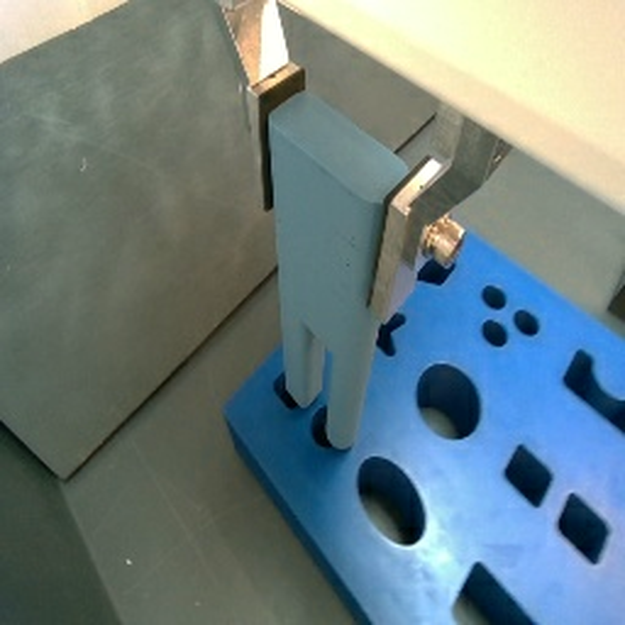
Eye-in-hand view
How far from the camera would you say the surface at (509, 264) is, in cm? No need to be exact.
31
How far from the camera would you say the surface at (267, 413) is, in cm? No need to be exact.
26
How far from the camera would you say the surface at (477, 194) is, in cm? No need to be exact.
43
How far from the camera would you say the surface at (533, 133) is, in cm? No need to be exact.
6
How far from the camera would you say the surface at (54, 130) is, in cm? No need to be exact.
28
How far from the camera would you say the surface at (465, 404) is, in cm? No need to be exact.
28
